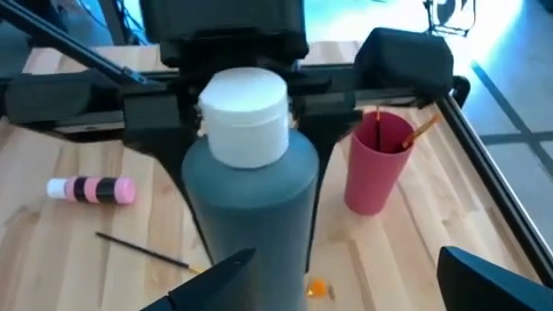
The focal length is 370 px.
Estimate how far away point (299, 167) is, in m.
0.125
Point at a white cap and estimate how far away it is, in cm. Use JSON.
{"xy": [245, 101], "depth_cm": 10.9}
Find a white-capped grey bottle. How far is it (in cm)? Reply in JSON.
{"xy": [251, 161], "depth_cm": 11.7}
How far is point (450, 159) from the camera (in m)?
0.607
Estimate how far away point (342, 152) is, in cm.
59.3
